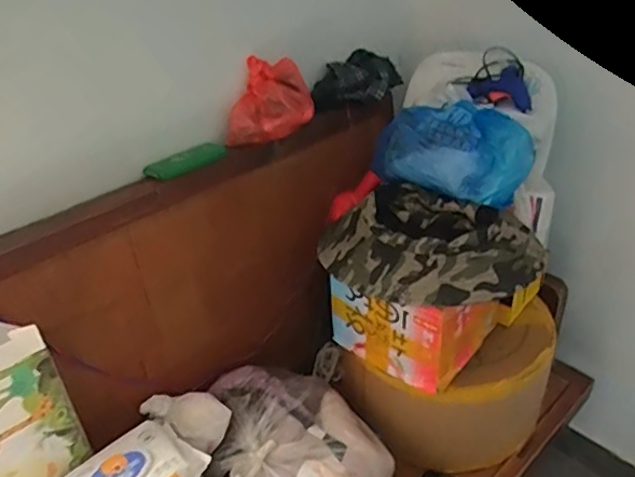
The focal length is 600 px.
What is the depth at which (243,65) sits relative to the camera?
1185mm

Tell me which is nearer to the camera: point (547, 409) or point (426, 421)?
point (426, 421)

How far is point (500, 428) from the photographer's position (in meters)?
1.106

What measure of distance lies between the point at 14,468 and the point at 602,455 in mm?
1343

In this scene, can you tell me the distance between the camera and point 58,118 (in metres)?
0.906

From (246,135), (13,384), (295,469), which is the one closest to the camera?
(13,384)

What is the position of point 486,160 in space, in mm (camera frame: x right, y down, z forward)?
(272, -126, 964)

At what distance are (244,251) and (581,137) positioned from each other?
0.882 m

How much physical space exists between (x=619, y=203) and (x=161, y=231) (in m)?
1.109

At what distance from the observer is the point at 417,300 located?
89.5 cm

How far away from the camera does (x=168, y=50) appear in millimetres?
1038

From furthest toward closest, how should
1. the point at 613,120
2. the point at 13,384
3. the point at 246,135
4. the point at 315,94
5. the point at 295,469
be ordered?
the point at 613,120 > the point at 315,94 > the point at 246,135 > the point at 295,469 > the point at 13,384

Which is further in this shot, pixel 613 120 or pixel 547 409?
pixel 613 120

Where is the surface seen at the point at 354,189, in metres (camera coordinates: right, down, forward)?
(0.078, -0.104, 1.269)

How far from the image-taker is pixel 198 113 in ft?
3.776

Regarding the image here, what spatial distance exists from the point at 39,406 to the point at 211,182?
447mm

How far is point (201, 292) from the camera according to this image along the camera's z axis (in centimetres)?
107.9

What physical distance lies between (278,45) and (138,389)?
2.392ft

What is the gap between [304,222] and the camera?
3.940ft

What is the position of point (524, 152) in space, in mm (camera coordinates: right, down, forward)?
(346, -143, 1001)

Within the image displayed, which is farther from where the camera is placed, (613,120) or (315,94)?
(613,120)

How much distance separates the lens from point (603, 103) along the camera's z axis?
4.551 feet

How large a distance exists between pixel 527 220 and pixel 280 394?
539mm
